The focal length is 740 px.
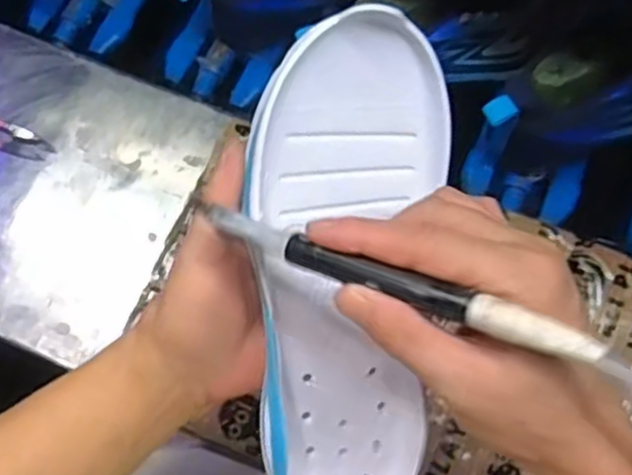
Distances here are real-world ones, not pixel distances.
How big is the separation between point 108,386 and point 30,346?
0.198 m

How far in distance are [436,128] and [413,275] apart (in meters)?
0.107

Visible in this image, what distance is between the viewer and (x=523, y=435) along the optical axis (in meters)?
0.290

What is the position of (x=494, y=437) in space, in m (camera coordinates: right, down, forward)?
(0.070, 0.078, 0.294)

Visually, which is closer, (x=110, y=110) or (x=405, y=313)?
(x=405, y=313)

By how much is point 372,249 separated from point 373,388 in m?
0.128

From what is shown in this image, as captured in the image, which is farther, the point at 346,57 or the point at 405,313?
the point at 346,57

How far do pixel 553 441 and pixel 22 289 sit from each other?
0.412 meters

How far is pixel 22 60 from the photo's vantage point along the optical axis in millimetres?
617

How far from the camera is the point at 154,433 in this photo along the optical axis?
0.390m

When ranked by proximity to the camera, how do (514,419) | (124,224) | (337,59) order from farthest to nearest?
(124,224)
(337,59)
(514,419)

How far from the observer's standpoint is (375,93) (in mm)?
362

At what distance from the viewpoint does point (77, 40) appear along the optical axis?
0.659m

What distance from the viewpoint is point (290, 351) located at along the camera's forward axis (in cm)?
37.9

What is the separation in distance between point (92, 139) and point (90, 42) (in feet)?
0.391

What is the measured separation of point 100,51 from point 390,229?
1.502 ft

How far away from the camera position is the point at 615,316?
21.00 inches

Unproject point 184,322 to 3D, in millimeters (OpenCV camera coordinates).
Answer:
(-65, 42, 367)

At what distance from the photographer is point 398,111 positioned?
368 millimetres

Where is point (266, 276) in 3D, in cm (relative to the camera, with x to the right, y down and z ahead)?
(-2.4, 1.9, 36.7)

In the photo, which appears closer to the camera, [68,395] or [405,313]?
[405,313]

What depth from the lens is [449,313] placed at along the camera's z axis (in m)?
0.285

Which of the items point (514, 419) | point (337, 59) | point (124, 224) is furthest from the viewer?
point (124, 224)
